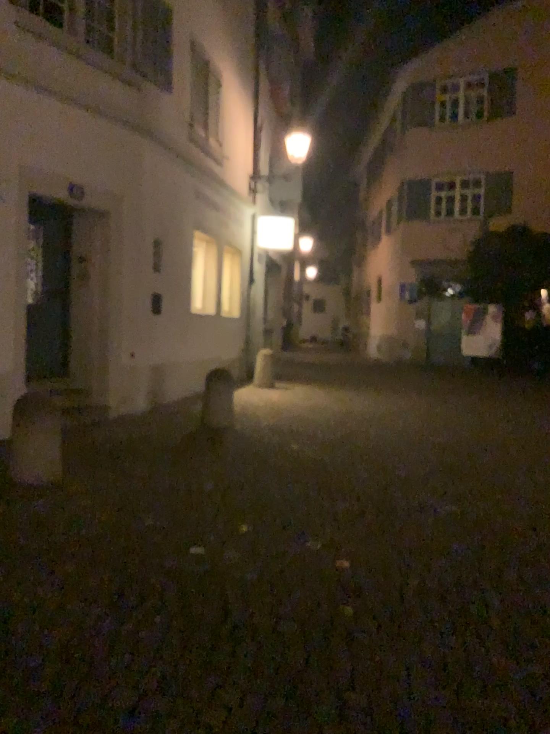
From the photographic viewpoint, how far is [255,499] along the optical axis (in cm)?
471

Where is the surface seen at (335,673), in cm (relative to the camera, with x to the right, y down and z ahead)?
(25, 129, 254)

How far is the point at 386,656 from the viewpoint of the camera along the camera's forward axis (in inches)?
106

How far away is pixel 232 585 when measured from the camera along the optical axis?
328 cm

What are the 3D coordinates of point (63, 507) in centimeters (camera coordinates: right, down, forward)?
(-143, 101, 422)

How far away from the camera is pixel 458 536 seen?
4.20 meters

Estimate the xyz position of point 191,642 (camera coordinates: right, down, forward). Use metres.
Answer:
(-0.36, 1.24, 2.73)

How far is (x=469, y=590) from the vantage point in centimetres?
338

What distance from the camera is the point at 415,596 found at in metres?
3.28

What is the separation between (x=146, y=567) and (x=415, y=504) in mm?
2285

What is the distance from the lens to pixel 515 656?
2.77 meters

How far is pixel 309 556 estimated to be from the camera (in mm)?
3715

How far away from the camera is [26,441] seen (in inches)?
187

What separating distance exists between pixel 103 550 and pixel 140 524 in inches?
17.8
